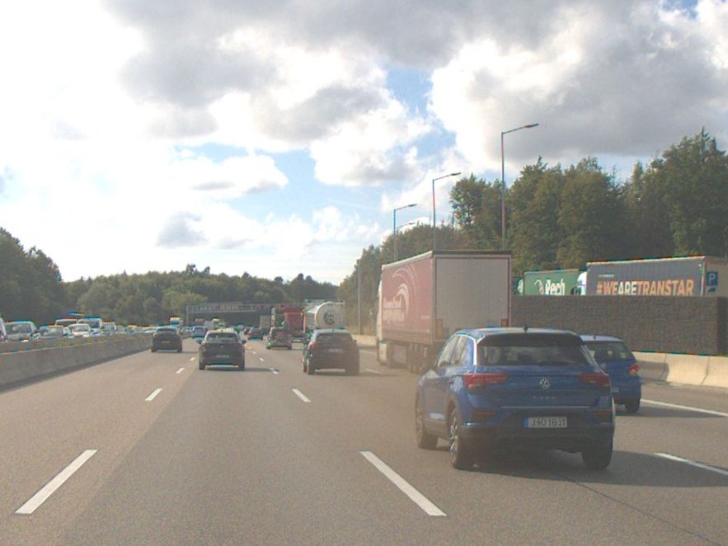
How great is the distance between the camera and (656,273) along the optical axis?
2629 inches

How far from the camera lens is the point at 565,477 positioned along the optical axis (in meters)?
14.1

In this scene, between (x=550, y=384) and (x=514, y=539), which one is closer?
(x=514, y=539)

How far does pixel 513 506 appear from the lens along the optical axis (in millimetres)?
11972

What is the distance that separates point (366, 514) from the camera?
37.0ft

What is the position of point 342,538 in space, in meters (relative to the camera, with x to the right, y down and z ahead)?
(-0.16, 1.88, 9.83)

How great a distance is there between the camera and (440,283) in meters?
41.6

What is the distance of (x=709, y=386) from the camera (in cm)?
3499

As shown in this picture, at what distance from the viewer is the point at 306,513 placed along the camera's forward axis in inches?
441

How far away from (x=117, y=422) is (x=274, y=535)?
12377 millimetres

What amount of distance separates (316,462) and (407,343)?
36.4 m

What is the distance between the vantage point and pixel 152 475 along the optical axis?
45.6 feet

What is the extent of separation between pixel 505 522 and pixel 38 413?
15.1m

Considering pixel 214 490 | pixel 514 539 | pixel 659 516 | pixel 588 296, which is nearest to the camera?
pixel 514 539

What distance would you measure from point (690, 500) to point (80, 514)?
552cm

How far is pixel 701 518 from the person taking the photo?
11.3m

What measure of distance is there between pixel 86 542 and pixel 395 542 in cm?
227

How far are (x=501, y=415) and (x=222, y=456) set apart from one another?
13.7 ft

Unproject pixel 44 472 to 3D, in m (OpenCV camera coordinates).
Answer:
(-3.45, 2.05, 14.09)

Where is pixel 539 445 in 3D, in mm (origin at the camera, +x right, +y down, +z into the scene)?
(1739, 1642, 13369)

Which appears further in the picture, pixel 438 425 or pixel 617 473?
pixel 438 425

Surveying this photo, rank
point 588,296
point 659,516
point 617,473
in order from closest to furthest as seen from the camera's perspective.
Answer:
point 659,516
point 617,473
point 588,296
